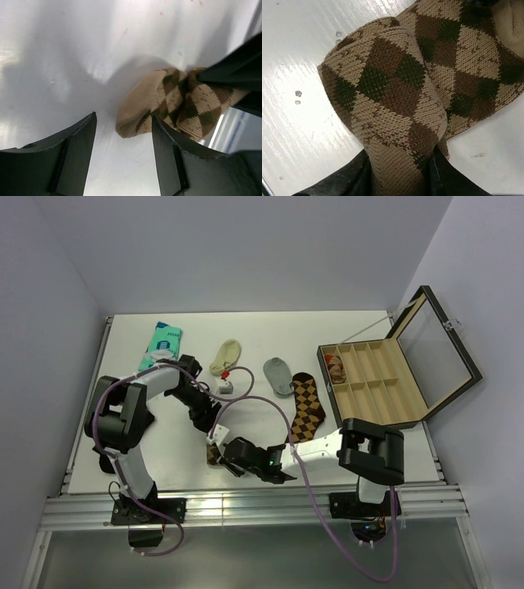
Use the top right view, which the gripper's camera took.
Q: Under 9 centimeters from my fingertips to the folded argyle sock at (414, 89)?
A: yes
